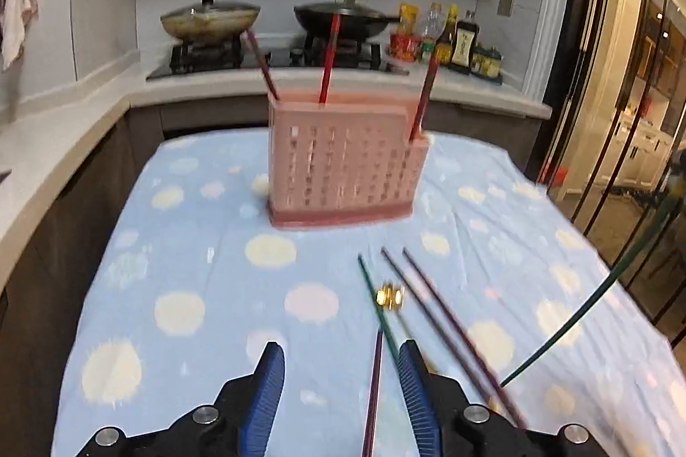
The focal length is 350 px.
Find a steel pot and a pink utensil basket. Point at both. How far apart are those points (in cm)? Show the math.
Steel pot: at (210, 20), depth ≈ 73.6 cm
Pink utensil basket: at (343, 162), depth ≈ 35.3 cm
Difference across the image ≈ 66.5 cm
Depth difference = 73.6 - 35.3 = 38.3 cm
Distance = √(difference across the image² + depth difference²) = √(66.5² + 38.3²) = 76.7 cm
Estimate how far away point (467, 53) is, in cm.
106.7
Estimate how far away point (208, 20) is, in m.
0.735
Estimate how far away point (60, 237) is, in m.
0.401
